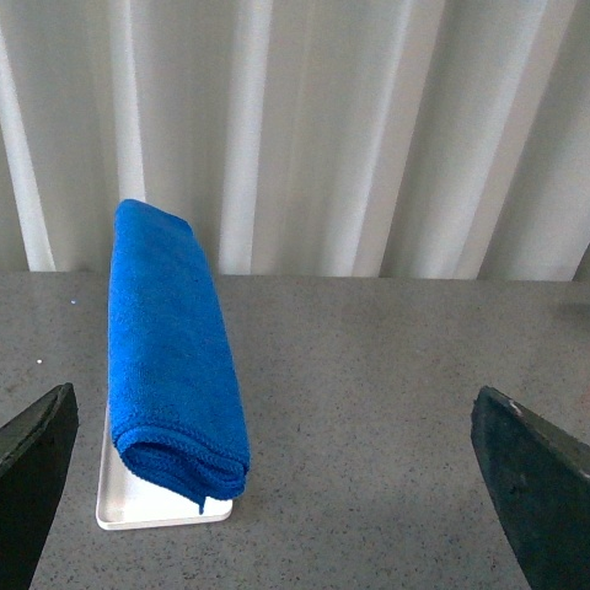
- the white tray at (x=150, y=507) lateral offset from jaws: left: 66 mm
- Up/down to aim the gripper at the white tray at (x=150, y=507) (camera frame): down
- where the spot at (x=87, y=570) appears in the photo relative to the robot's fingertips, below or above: below
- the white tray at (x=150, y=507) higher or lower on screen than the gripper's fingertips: lower
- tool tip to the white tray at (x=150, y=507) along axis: 175 mm
